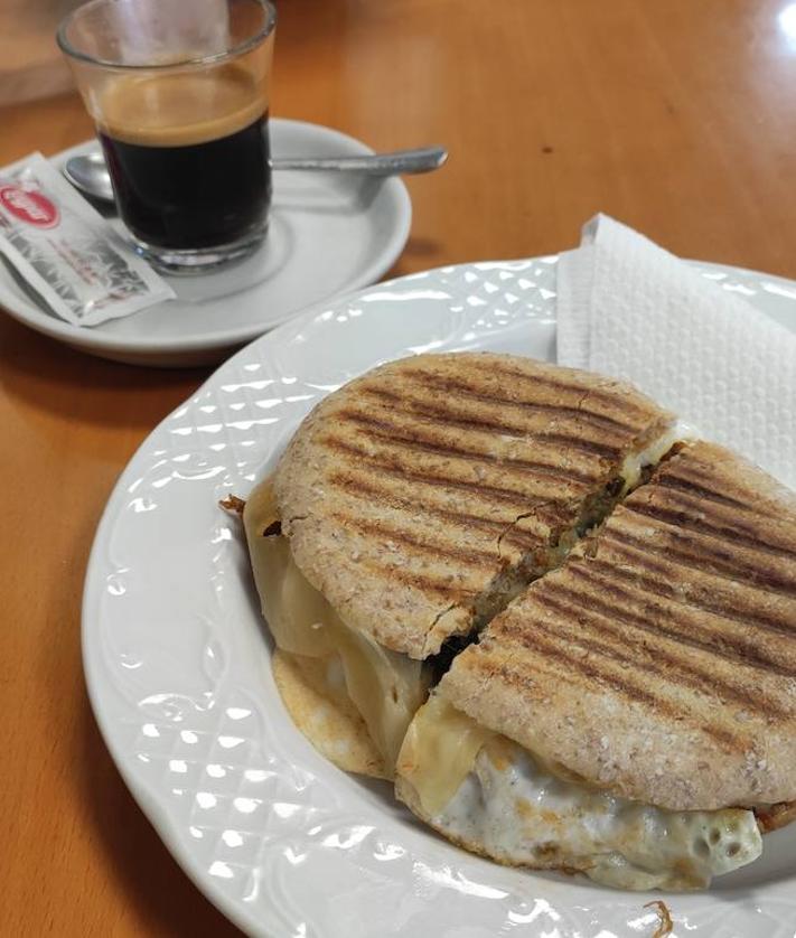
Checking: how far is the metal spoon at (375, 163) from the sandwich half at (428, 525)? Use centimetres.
19.1
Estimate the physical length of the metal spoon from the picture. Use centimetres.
12.4
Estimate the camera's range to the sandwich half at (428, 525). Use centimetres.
31.7
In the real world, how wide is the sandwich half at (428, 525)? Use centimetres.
6.1
